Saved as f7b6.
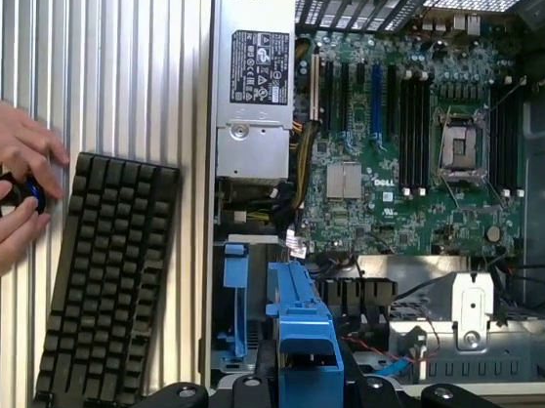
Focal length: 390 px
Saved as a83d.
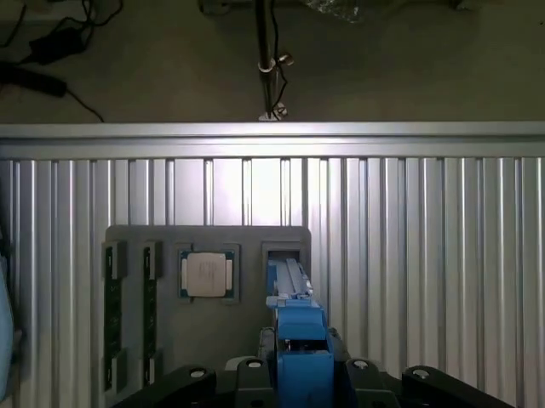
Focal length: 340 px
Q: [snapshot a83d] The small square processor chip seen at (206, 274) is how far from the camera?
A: The depth is 31.7 cm.
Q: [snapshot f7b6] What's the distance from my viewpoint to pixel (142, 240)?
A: Estimated at 45.8 cm.
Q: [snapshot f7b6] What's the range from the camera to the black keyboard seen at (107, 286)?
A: Around 45.2 cm.
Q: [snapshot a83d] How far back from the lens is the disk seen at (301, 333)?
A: Estimated at 10.9 cm.
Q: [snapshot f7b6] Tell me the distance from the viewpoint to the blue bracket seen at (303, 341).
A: The camera is 10.8 cm from the blue bracket seen at (303, 341).
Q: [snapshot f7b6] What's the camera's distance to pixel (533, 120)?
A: Pixel (533, 120) sits about 50.0 cm away.
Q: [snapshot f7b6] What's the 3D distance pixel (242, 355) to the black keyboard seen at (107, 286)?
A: 19.0 cm or so.
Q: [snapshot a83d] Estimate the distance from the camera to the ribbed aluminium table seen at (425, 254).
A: I'd estimate 34.1 cm.
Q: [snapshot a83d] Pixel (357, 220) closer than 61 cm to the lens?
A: yes
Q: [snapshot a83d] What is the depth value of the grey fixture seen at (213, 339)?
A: About 33.1 cm.
